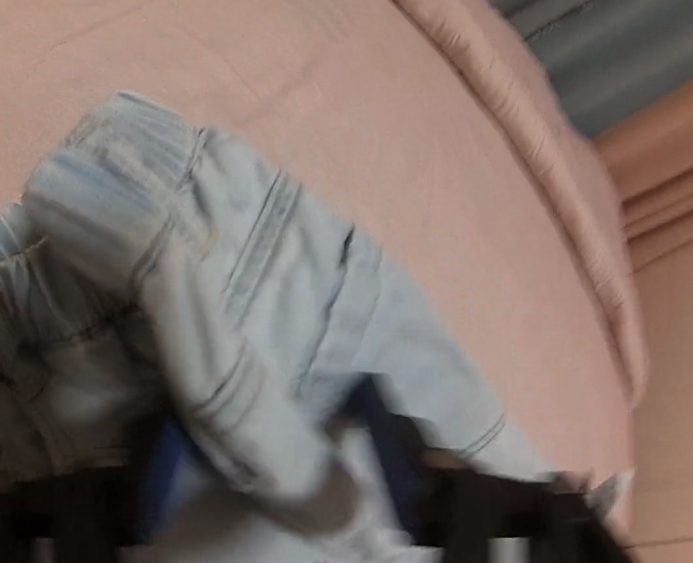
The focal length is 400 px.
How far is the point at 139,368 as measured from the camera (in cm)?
11.2

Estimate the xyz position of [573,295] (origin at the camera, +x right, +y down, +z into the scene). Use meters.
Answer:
(0.404, 0.023, 0.624)

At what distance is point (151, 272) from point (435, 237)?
25.6 centimetres

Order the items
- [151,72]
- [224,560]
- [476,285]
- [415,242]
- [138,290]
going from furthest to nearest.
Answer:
1. [476,285]
2. [415,242]
3. [151,72]
4. [224,560]
5. [138,290]

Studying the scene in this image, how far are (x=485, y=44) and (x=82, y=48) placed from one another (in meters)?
0.606

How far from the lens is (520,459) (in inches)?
9.29

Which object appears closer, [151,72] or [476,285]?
[151,72]

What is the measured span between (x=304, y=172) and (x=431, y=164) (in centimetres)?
17.5

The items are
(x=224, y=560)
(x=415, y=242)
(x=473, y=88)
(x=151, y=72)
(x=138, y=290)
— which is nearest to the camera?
(x=138, y=290)

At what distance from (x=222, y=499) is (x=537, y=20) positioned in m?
1.446

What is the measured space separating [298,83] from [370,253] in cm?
15.1

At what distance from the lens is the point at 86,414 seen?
10.7 centimetres

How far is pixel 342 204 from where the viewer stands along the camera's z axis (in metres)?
0.249

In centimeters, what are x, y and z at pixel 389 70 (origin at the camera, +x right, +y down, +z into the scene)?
(5.3, -22.6, 38.8)

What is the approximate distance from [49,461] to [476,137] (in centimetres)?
56.0

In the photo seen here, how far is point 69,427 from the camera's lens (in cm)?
10.4

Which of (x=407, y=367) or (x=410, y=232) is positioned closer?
(x=407, y=367)

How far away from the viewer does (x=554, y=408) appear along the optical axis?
0.416 meters

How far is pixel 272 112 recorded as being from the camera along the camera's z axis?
233 millimetres

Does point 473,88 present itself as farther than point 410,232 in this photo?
Yes

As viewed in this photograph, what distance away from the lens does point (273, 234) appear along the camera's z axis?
174 millimetres

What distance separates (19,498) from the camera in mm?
51

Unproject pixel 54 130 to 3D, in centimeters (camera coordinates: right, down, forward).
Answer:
(-12.5, -6.8, 13.2)
